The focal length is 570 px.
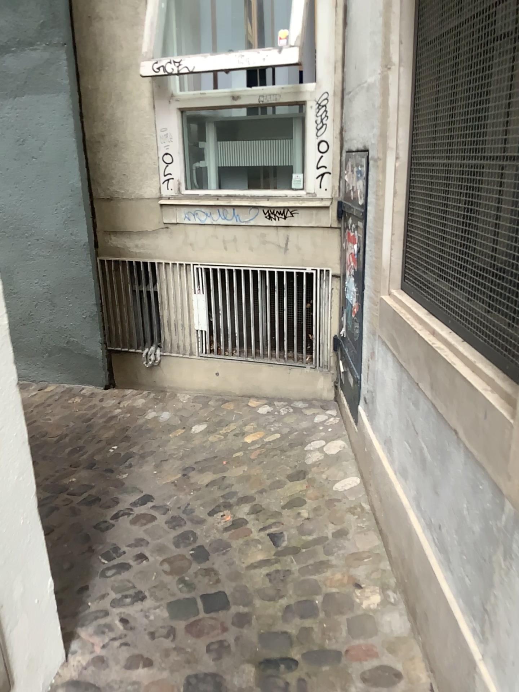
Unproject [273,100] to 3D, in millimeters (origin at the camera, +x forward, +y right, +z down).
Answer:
(2984, 76, -1239)

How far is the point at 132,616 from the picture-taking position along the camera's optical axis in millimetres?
1915

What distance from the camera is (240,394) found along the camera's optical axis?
11.8 feet

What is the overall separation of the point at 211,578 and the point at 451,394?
47.0 inches

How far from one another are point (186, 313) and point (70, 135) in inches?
50.1

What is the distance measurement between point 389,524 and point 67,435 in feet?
6.66

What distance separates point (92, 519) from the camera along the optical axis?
2.47 metres

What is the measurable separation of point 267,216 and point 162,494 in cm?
159

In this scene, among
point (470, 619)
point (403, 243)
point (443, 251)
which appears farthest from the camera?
point (403, 243)

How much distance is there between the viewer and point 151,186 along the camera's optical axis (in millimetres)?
3395

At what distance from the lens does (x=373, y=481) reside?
2352 millimetres

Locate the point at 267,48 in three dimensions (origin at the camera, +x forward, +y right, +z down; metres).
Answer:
(3.42, 0.05, -1.73)

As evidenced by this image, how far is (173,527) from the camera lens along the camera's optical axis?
2.40 metres

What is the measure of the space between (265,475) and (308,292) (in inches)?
45.3

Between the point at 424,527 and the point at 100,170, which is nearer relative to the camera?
the point at 424,527

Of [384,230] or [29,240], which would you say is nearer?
[384,230]

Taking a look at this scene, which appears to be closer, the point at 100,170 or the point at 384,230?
the point at 384,230

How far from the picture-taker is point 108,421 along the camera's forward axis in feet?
11.4

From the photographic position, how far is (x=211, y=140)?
3545 mm

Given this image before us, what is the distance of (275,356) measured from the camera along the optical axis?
3541 millimetres

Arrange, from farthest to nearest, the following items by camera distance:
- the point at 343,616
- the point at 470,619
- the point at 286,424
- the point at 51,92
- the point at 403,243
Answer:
the point at 51,92 → the point at 286,424 → the point at 403,243 → the point at 343,616 → the point at 470,619

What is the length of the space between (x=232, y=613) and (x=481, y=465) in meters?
1.10

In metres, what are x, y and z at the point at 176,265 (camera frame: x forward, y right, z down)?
(3.53, -0.51, -0.45)
